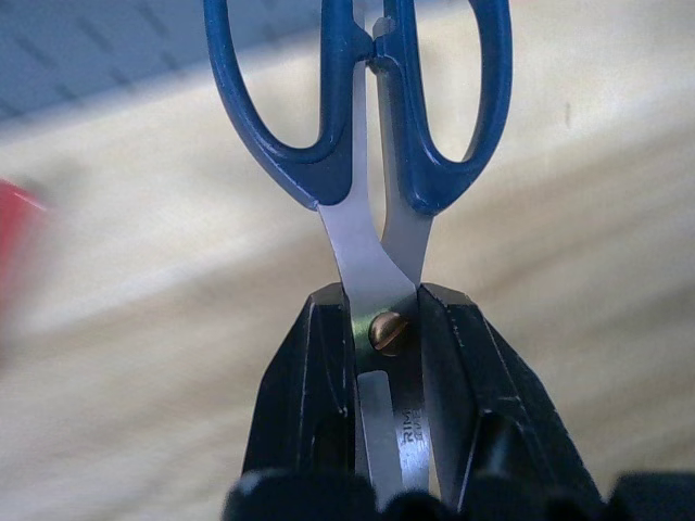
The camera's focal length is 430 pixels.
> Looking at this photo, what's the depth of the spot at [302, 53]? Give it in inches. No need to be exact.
8 inches
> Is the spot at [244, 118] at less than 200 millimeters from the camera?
yes
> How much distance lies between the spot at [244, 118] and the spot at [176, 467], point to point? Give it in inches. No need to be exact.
5 inches
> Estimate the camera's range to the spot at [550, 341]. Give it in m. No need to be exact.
0.15 meters
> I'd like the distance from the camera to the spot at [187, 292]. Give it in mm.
165 millimeters
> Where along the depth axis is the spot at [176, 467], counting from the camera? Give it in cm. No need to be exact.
15 centimeters
